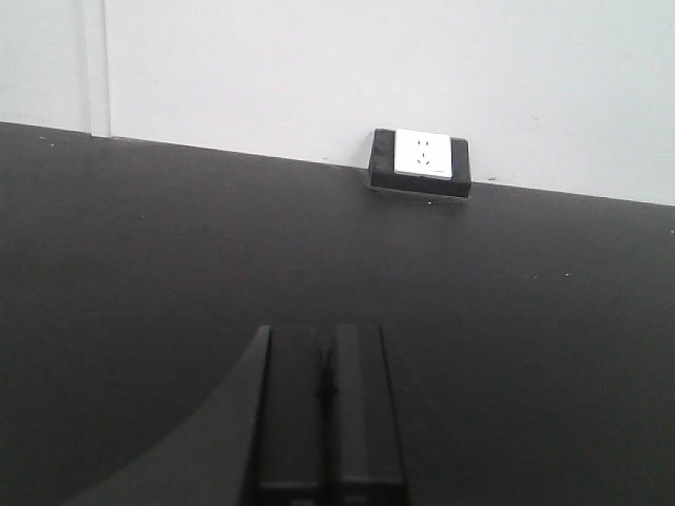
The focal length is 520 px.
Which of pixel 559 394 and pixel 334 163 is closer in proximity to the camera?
pixel 559 394

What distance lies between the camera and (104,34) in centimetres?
78.7

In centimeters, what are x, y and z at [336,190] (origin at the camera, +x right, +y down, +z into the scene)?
(2.0, -5.5, 74.6)

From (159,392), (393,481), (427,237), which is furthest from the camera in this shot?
(427,237)

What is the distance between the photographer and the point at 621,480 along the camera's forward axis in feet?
1.060

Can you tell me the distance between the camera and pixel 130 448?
30.2 cm

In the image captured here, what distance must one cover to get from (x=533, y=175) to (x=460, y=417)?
592 millimetres

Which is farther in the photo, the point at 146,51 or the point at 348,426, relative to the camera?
the point at 146,51

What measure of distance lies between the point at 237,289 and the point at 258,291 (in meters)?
0.019

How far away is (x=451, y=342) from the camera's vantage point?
43.7cm

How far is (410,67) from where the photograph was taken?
2.578ft

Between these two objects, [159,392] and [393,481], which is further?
[159,392]

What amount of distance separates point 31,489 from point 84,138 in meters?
0.656

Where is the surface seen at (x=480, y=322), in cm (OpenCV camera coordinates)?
(14.2, 8.4, 47.2)

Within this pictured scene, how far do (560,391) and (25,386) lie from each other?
0.373 m

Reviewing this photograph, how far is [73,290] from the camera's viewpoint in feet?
1.445

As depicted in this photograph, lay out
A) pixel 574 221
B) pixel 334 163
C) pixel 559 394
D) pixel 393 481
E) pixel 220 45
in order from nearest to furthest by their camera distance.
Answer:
pixel 393 481 → pixel 559 394 → pixel 574 221 → pixel 220 45 → pixel 334 163

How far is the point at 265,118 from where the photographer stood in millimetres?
830

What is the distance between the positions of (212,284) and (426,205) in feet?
1.203

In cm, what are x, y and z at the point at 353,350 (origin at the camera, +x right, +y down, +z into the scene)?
(0.6, 2.4, 10.4)

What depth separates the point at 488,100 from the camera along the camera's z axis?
80.1 cm

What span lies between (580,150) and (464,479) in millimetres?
863

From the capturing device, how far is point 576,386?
0.403 m
